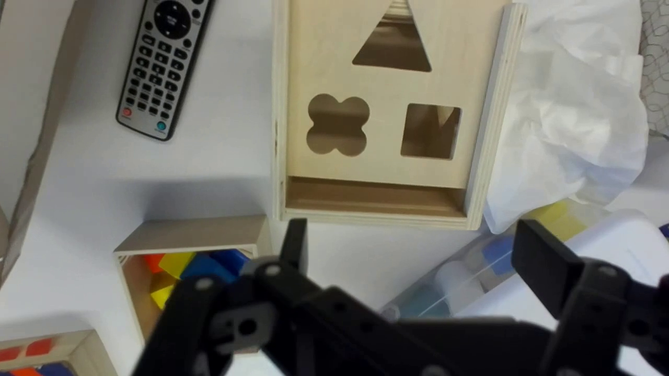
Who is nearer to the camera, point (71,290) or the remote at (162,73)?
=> remote at (162,73)
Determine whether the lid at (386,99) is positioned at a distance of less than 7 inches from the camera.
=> no
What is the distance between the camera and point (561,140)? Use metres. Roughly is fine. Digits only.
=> 0.33
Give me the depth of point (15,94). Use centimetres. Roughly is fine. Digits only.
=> 20
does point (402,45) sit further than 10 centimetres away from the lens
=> yes
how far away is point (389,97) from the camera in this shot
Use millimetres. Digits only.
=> 239
